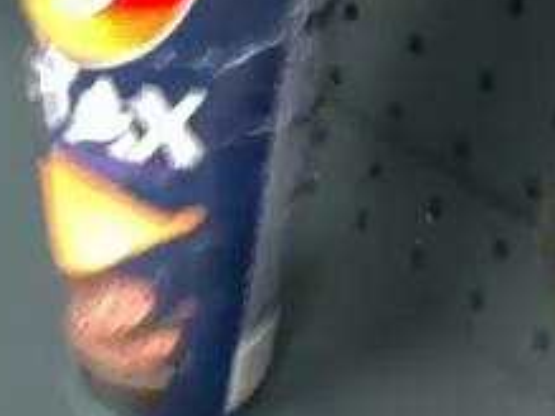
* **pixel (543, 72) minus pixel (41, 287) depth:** -0.060 m
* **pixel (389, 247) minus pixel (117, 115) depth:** 0.139 m
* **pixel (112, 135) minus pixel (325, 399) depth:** -0.113 m
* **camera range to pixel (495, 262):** 0.293 m
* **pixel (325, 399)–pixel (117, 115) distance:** 0.155 m
